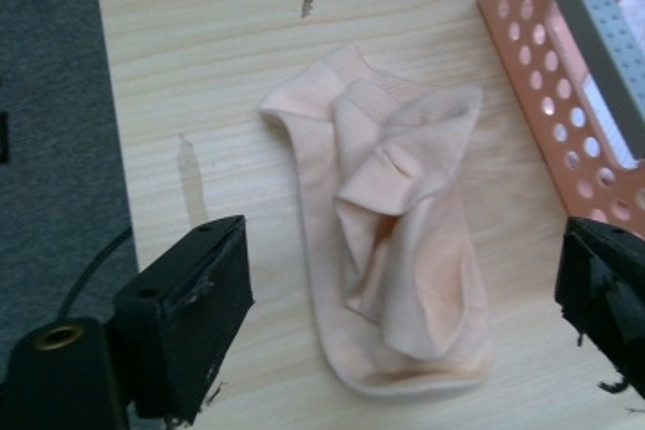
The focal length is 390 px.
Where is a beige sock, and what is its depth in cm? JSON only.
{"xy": [425, 333], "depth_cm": 16.7}
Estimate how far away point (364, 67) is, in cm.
21.8
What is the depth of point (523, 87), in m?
0.211
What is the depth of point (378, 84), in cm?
21.6
